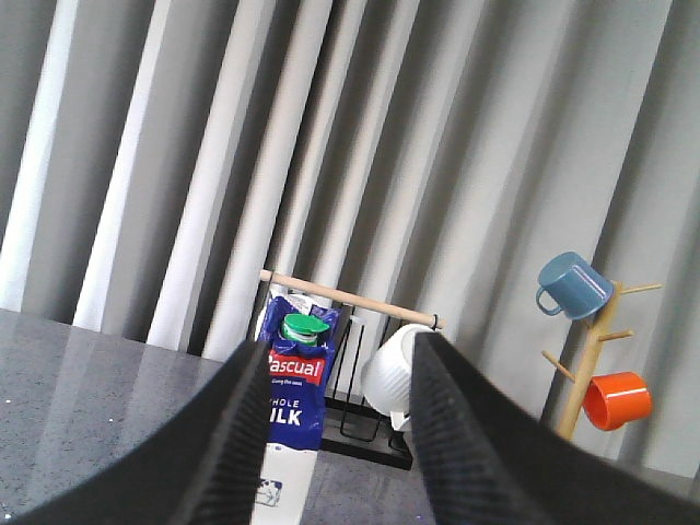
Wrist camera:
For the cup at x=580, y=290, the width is 9.4 centimeters.
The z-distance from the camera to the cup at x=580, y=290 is 74.6 centimeters.
